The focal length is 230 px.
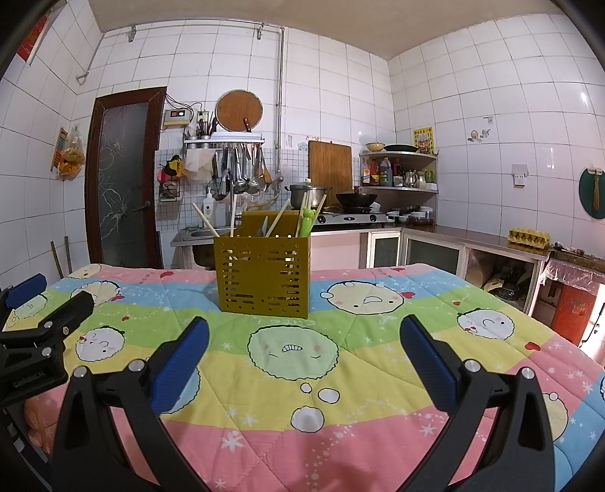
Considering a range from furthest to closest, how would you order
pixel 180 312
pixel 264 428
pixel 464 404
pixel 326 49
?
pixel 326 49 > pixel 180 312 > pixel 264 428 > pixel 464 404

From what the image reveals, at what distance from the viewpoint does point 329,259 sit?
4.912ft

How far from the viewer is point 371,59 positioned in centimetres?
193.2

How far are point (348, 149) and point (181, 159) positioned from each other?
1.431m

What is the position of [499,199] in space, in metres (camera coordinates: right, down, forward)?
(1.528, -0.381, 1.309)

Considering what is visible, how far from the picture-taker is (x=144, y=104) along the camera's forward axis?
3.999 ft

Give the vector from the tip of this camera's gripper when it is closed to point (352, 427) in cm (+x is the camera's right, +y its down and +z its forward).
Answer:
(4.1, 11.6, 2.4)

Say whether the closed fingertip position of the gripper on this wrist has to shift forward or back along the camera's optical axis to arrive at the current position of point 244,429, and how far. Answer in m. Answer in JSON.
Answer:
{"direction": "forward", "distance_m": 0.021}

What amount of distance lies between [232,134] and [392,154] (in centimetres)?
137.1

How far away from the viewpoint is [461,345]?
0.234 m

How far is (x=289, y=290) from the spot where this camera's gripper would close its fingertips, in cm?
23.3

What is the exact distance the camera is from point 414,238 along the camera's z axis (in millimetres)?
1529

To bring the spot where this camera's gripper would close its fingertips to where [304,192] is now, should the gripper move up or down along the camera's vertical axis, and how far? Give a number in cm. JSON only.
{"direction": "up", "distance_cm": 40.0}

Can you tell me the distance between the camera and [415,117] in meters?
1.925

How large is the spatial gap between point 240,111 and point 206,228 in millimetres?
935

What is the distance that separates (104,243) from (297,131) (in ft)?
5.951

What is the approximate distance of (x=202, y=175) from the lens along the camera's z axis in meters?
1.437

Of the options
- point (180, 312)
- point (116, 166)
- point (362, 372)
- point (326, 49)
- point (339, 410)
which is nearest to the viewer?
point (339, 410)

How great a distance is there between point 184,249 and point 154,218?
598mm

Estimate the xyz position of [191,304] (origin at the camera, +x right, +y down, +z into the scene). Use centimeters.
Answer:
(-20.4, 10.2, 38.1)

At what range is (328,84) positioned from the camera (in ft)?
5.903

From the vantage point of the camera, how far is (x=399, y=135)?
2.170 meters

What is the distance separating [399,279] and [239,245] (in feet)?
1.155

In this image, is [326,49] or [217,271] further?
[326,49]

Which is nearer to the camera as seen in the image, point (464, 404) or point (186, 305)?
point (464, 404)

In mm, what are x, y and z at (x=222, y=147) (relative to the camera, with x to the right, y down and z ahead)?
(-580, -727, 1496)
